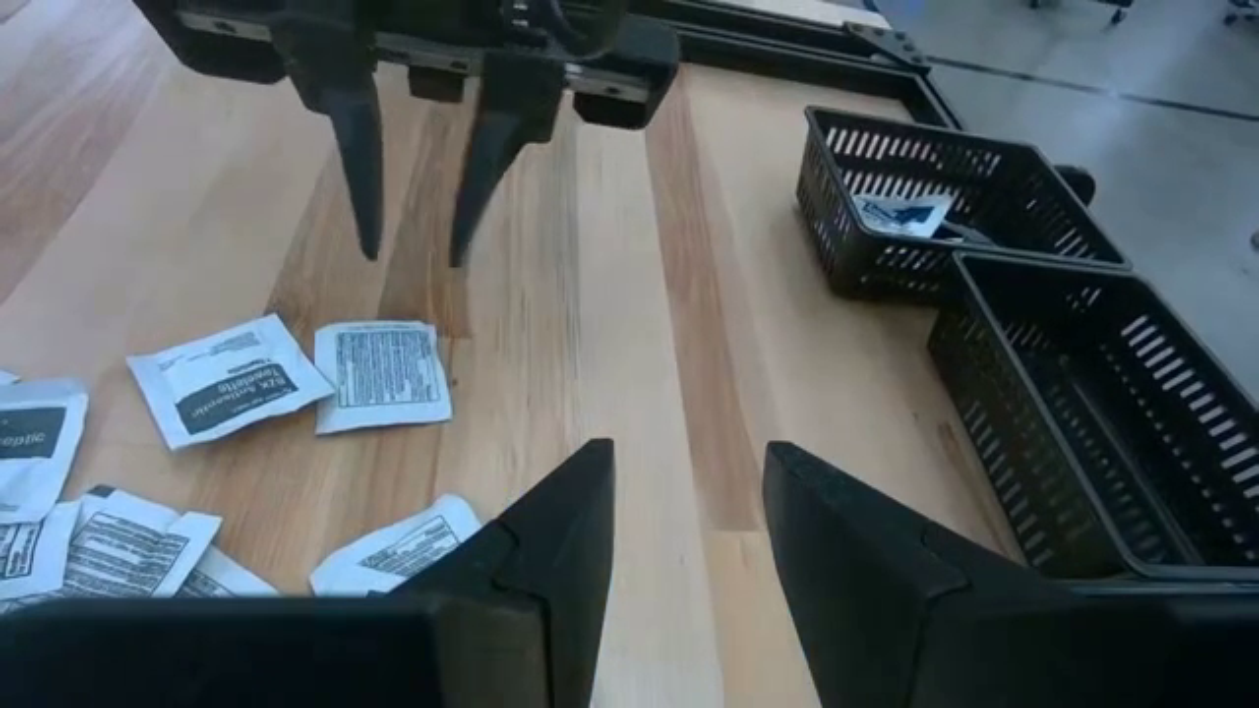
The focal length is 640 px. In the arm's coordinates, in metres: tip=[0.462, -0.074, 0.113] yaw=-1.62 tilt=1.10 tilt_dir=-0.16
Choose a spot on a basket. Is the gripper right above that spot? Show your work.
Basket: pixel (872, 156)
Spot straight below the gripper: (582, 672)
Gap right in the image ~ 0.155 m
Gap up in the image ~ 0.285 m
Image right, in the arm's axes = (cos(yaw), sin(yaw)) = (cos(-1.62), sin(-1.62)) = (-0.049, -0.999)
Image up, in the arm's axes = (-sin(yaw), cos(yaw)) = (0.999, -0.049)
Move = gap right * image right + gap up * image up = 0.155 * (-0.049, -0.999) + 0.285 * (0.999, -0.049) = (0.277, -0.169) m
Goal = tip + move = (0.462, -0.074) + (0.277, -0.169) = (0.739, -0.243) m
Length of the move = sqrt(0.277**2 + (-0.169)**2) = 0.324 m
Lined up (within 0.02 m)? 0.324 >= 0.02, so no
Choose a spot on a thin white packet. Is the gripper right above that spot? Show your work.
Thin white packet: pixel (42, 404)
Spot straight below the gripper: (582, 672)
Gap right in the image ~ -0.188 m
Gap up in the image ~ 0.070 m
Image right, in the arm's axes = (cos(yaw), sin(yaw)) = (cos(-1.62), sin(-1.62)) = (-0.049, -0.999)
Image up, in the arm's axes = (-sin(yaw), cos(yaw)) = (0.999, -0.049)
Move = gap right * image right + gap up * image up = -0.188 * (-0.049, -0.999) + 0.070 * (0.999, -0.049) = (0.079, 0.184) m
Goal = tip + move = (0.462, -0.074) + (0.079, 0.184) = (0.541, 0.110) m
Length of the move = sqrt(0.079**2 + 0.184**2) = 0.200 m
Lined up (within 0.02 m)? 0.200 >= 0.02, so no
